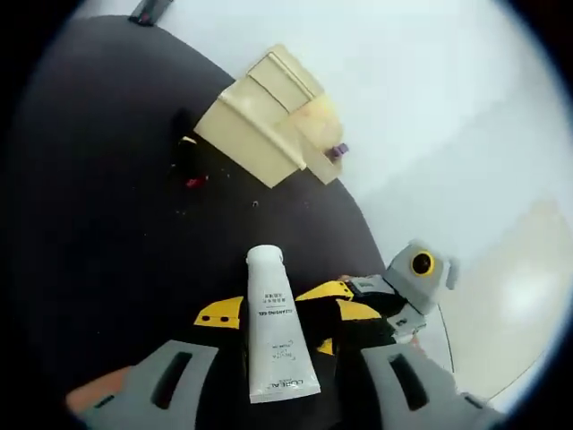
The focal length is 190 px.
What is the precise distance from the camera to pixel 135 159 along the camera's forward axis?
9.9 centimetres

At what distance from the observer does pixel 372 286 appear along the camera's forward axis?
0.579 feet

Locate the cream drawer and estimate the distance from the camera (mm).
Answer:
(269, 116), 345 mm

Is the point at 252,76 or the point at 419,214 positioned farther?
the point at 419,214

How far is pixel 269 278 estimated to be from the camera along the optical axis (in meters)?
0.117

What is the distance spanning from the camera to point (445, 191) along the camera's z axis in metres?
0.587

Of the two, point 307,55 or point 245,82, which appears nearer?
point 245,82

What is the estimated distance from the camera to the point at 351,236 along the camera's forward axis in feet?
1.482

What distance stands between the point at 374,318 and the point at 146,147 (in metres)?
0.189

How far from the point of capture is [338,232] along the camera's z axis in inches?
14.96

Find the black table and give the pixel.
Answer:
[107,233]

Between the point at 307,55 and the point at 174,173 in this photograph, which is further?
the point at 307,55

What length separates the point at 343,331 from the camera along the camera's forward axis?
0.223 feet

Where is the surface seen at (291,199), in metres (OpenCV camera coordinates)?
(0.002, -0.023, 0.278)

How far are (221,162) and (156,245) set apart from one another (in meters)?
0.121

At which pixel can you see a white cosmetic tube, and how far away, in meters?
(273, 322), 0.090 meters

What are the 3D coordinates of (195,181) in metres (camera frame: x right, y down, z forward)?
(-0.075, -0.027, 0.135)

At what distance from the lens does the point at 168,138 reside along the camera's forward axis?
5.36 inches

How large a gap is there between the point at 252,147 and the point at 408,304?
0.243 meters

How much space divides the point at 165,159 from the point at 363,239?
1.872ft
